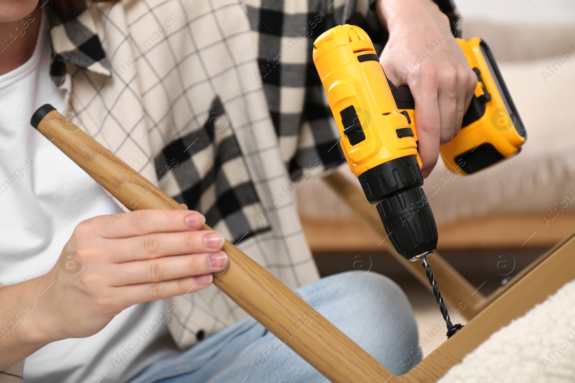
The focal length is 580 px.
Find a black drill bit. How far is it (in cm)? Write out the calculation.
Pixel: (440, 299)
Edge pixels: (422, 256), (454, 334)
Size in pixels = sqrt((454 - 422)^2 + (334 - 256)^2) = 84 px
Real size ≈ 7.0 cm
Depth = focal length * real size / size in pixels = 580 * 7.0 / 84 = 48.3 cm
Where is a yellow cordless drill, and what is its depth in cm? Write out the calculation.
Pixel: (396, 134)
Edge pixels: (343, 26), (460, 325)
Size in pixels = sqrt((460 - 343)^2 + (325 - 26)^2) = 321 px
Real size ≈ 27.0 cm
Depth = focal length * real size / size in pixels = 580 * 27.0 / 321 = 48.8 cm
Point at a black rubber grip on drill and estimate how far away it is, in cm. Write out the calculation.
Pixel: (409, 223)
Edge pixels: (397, 193), (421, 253)
Size in pixels = sqrt((421 - 397)^2 + (253 - 193)^2) = 65 px
Real size ≈ 5.3 cm
Depth = focal length * real size / size in pixels = 580 * 5.3 / 65 = 47.3 cm
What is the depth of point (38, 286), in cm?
45.2
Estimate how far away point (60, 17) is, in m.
0.604
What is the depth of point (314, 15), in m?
0.696
